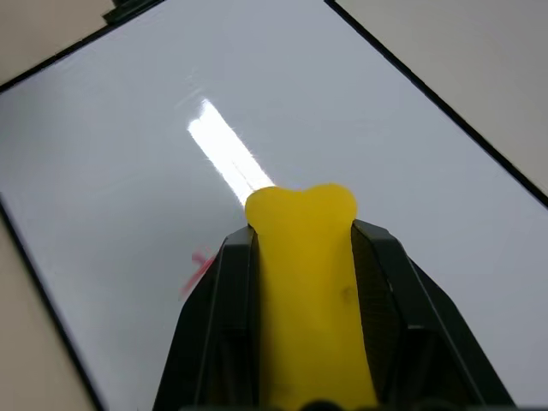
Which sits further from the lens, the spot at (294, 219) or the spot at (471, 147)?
The spot at (471, 147)
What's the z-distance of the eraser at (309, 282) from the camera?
3.5 inches
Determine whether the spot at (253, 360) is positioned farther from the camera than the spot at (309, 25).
No
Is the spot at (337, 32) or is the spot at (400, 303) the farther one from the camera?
The spot at (337, 32)
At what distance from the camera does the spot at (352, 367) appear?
3.2 inches
